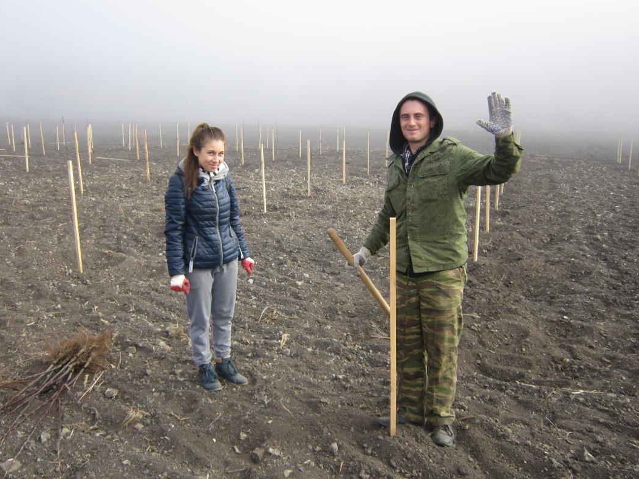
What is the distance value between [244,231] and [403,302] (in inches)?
186

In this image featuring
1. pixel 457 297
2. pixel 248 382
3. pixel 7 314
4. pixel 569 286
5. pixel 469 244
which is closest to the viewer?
pixel 457 297

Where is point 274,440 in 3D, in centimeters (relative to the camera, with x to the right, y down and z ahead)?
(-23, 103, 249)

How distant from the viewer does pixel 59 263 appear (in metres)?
5.14

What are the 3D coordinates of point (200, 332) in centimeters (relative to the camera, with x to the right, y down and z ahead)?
(-70, 55, 286)

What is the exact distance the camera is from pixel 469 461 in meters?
2.35

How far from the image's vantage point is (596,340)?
3816 millimetres

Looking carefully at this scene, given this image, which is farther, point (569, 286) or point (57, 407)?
point (569, 286)

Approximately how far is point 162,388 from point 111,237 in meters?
3.77

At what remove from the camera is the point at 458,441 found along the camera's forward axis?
8.22ft

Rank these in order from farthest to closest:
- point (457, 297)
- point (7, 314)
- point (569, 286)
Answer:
1. point (569, 286)
2. point (7, 314)
3. point (457, 297)

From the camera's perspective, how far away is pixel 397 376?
2.90 metres

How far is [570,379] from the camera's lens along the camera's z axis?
3.26 m

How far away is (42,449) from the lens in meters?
2.35

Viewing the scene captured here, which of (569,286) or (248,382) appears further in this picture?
(569,286)

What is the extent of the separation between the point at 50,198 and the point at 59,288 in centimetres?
420

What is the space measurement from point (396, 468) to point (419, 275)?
3.00 feet

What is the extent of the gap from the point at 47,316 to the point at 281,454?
2.61m

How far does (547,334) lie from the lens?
3961mm

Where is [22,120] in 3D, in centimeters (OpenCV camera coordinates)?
(-3950, -1581, 6438)

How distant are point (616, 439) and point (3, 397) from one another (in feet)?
11.0

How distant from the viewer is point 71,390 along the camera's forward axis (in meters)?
2.84

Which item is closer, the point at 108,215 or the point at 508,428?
the point at 508,428
